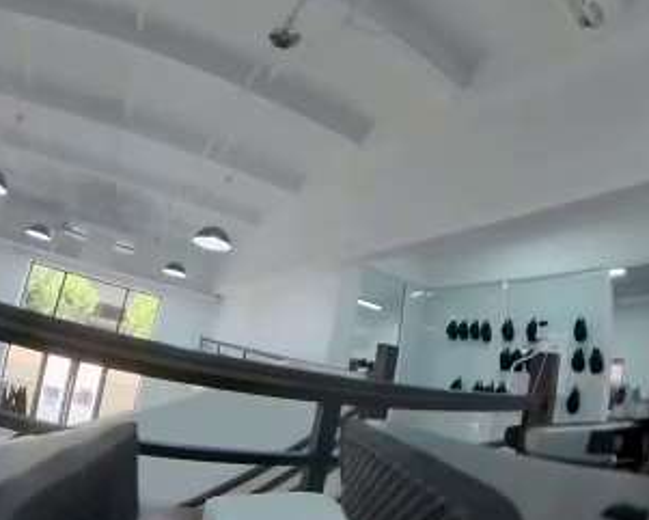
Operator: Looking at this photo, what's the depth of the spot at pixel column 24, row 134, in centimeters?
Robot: 360.3 centimeters
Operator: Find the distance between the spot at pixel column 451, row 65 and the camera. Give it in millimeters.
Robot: 2677 millimeters
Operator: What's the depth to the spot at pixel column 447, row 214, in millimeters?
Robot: 2788 millimeters
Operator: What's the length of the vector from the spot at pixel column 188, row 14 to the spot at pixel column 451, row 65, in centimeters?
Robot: 242.8 centimeters
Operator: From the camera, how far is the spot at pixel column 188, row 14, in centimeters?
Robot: 242.4 centimeters
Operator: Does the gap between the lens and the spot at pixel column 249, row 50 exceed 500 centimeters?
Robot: no
